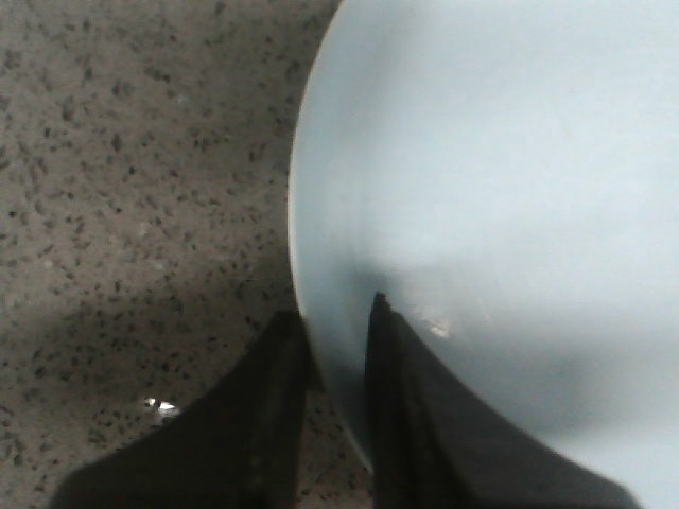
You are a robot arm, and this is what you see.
Prompt: Any idea how far the surface at (82, 463) is from the surface at (622, 28)? Tell me briefly.
Response: I'd say 168mm.

Prompt: Measure the surface at (303, 246) to the surface at (616, 353), straight line. Tell me briefly.
Response: Just about 82mm.

Prompt: Estimate how far from the lens the surface at (346, 305) is. Tell me briefly.
Response: I'd estimate 125mm.

